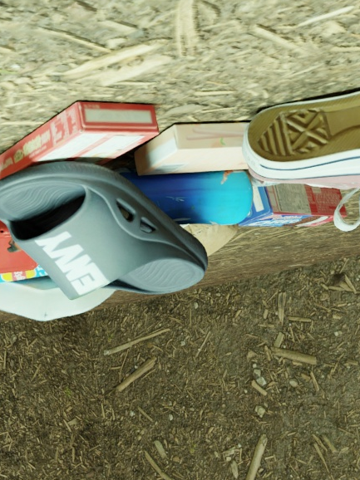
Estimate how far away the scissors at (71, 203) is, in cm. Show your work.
Edges: (0, 210), (136, 190)
Real span across the view ≈ 16.3 cm
Span in pixels = √((136 − 0)² + (210 − 190)²) = 137 px
Focal length ≈ 760 px
Distance from the camera = focal length × real span ÷ span in pixels = 760 × 16.3 ÷ 137 = 90.4 cm
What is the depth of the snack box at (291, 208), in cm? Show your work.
Edges: (239, 224), (342, 195)
Real span across the view ≈ 14.5 cm
Span in pixels = √((342 − 239)² + (224 − 195)²) = 107 px
Distance from the camera = focal length × real span ÷ span in pixels = 760 × 14.5 ÷ 107 = 103.0 cm
